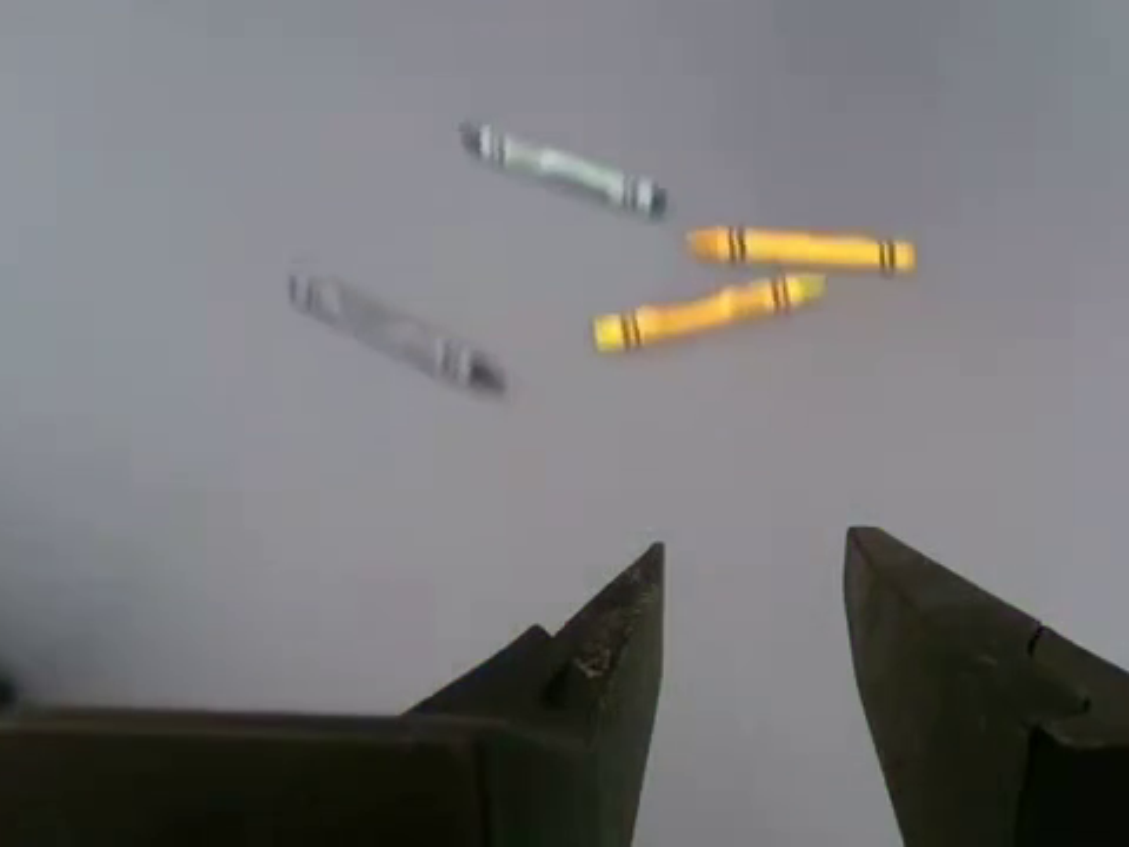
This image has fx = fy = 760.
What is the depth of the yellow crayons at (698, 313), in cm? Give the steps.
Actual size ~ 9.5 cm
Edge pixels: (593, 338), (826, 283)
Apparent size = sqrt((826 - 593)**2 + (338 - 283)**2) = 239 px
Distance from the camera = focal length * actual size / apparent size = 760 * 9.5 / 239 = 30.2 cm
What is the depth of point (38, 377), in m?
0.274
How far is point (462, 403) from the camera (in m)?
0.278
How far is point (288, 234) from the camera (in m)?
0.303
